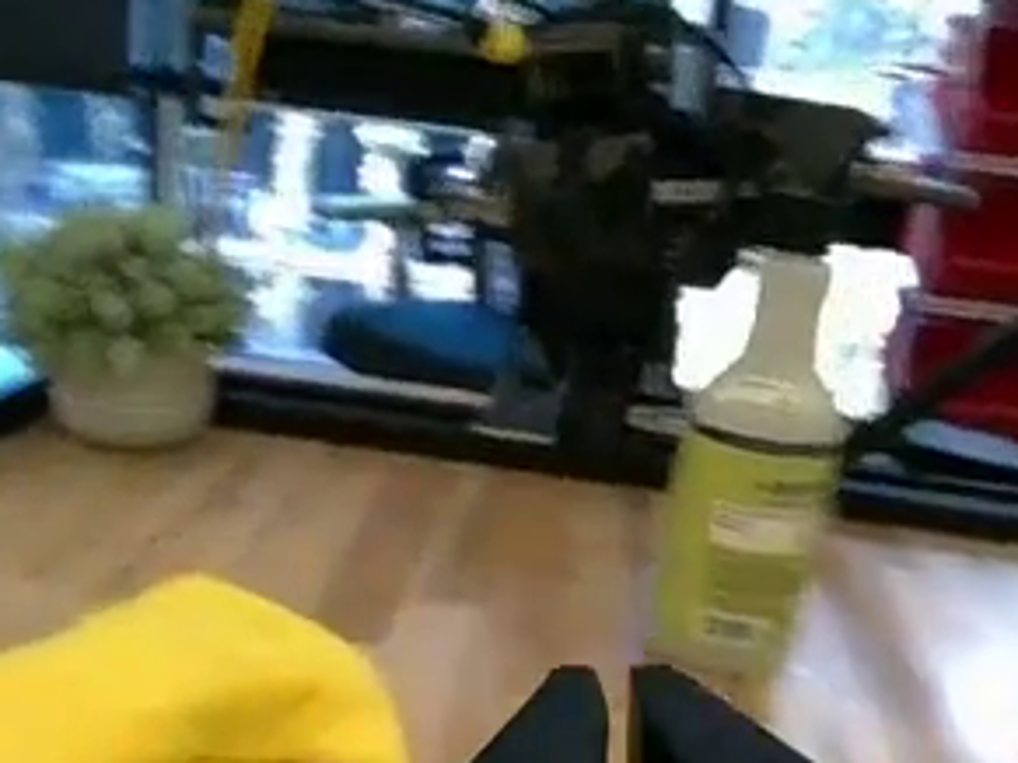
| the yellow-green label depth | 48.1 centimeters |
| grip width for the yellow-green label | 6.6 centimeters |
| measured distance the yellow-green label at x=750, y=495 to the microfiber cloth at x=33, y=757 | 29.6 centimeters |
